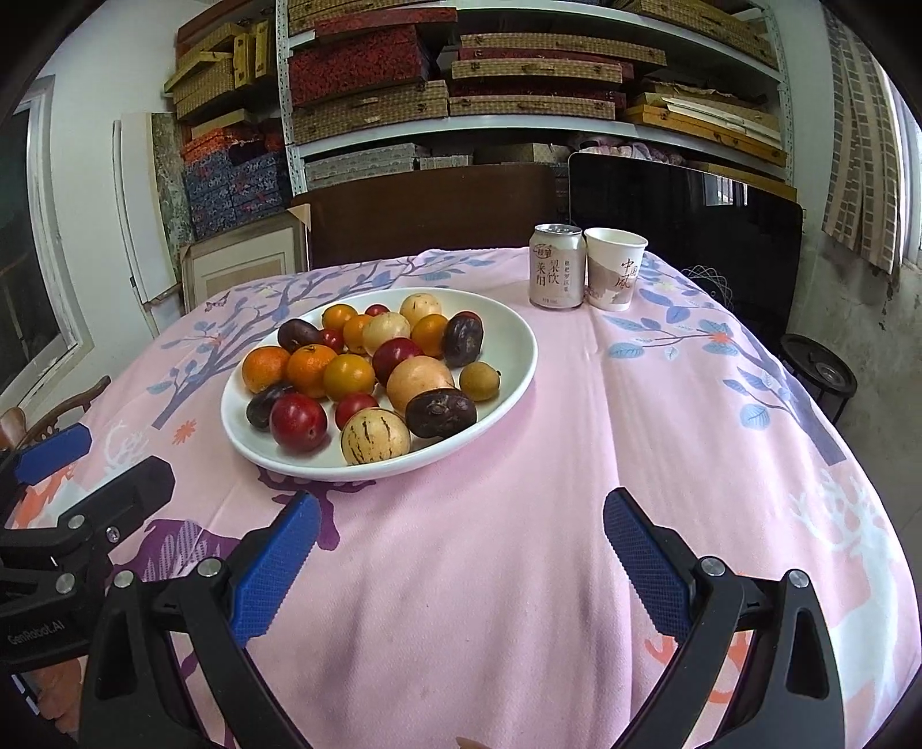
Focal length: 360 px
The distance between the lens and the drink can is fourteen inches.
Along the camera's viewing axis, the striped yellow melon is seven inches out.
In this photo, of the paper cup and the pink deer-print tablecloth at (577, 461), the one closer to the camera is the pink deer-print tablecloth.
